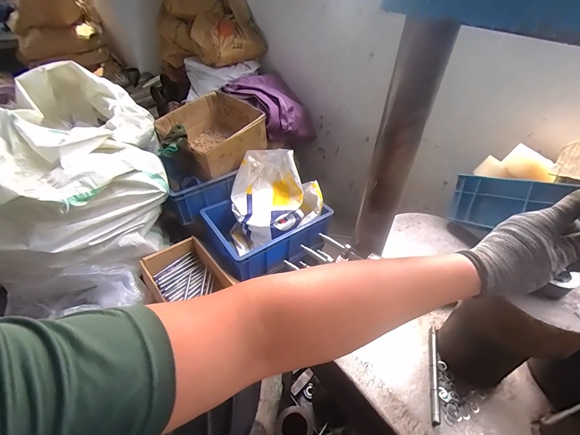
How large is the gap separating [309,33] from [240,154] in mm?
625

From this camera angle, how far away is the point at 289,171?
1.104 metres

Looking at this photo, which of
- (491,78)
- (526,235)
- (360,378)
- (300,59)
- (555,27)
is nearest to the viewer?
(555,27)

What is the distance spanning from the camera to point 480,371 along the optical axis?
477mm

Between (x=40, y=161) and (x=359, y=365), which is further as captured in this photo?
(x=40, y=161)

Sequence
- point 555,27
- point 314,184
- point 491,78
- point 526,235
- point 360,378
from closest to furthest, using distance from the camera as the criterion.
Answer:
point 555,27 → point 526,235 → point 360,378 → point 491,78 → point 314,184

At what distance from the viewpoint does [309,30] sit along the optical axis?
4.013ft

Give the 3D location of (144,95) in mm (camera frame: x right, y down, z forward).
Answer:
(-732, -612, 1478)

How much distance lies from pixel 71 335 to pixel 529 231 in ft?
1.455

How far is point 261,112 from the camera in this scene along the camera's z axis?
105.5 cm

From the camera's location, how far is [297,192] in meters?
1.101

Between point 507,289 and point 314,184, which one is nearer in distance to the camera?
point 507,289

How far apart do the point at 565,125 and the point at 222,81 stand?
1.280m

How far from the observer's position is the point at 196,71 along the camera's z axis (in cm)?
141.0

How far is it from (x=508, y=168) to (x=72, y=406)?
36.59 inches

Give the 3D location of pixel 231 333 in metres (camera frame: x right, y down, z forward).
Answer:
(-0.049, 0.097, 0.247)

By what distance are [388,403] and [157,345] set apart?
0.402m

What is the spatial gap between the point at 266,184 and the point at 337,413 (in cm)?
77.4

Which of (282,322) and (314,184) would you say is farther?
(314,184)

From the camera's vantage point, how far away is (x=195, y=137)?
121.6 centimetres

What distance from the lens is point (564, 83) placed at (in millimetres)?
703

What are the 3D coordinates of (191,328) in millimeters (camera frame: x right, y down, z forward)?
(-81, 92, 243)

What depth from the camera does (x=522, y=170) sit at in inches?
28.55
